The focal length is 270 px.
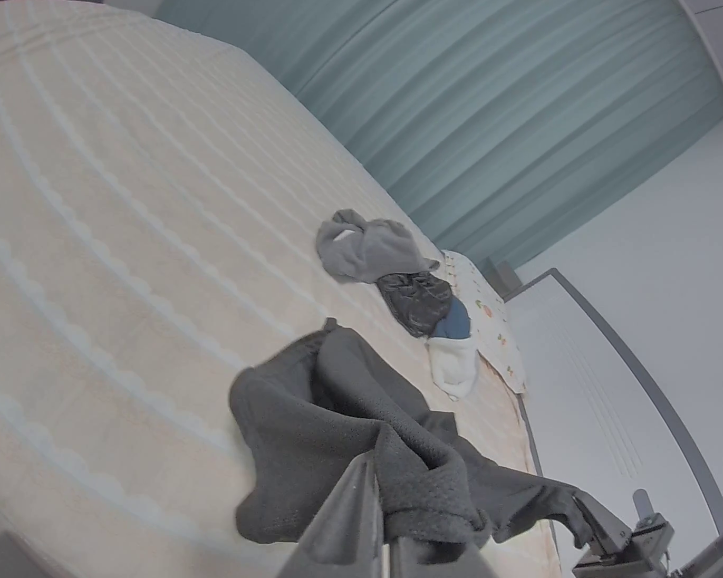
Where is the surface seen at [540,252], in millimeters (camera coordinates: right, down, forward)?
(1150, -257, 1551)

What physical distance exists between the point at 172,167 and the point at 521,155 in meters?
1.63

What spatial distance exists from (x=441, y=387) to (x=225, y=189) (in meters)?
0.53

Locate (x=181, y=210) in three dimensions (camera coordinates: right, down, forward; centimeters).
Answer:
(-22.6, -10.1, 30.7)

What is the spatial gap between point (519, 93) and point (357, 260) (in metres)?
1.50

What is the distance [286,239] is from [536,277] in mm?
1495

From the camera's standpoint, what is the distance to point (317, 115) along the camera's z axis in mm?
1454

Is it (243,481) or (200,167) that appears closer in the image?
(243,481)

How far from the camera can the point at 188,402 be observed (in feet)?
0.65

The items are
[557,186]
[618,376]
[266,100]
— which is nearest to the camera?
[618,376]

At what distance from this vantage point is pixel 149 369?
0.617 feet

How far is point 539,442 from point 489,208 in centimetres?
130.3

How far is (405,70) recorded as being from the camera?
1258 millimetres

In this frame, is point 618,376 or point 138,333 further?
point 618,376

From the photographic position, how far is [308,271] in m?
0.43

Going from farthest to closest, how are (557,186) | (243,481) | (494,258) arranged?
(494,258) → (557,186) → (243,481)

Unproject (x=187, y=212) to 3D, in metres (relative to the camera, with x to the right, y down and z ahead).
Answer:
(-0.220, -0.100, 0.313)

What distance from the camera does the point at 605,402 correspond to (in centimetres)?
59.5

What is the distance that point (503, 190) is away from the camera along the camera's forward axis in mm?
1439

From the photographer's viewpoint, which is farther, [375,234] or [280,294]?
[375,234]

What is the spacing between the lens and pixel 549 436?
0.66 metres

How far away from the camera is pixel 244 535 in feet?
0.48

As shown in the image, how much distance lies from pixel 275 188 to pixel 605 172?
186.1 centimetres
